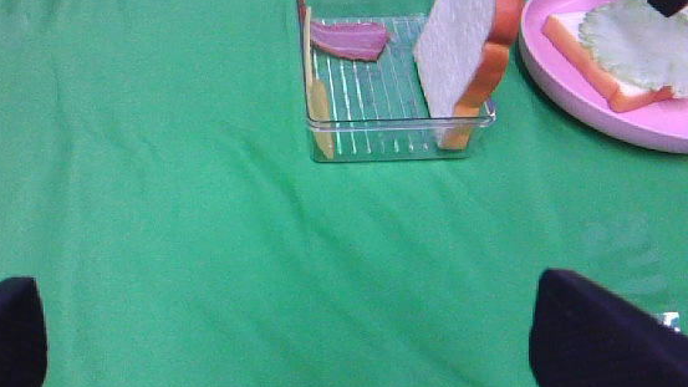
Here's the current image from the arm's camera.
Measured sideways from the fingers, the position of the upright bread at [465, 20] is 12.8 cm to the right.
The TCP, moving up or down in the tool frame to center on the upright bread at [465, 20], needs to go 0.8 cm up.
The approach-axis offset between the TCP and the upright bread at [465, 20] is 32.8 cm.
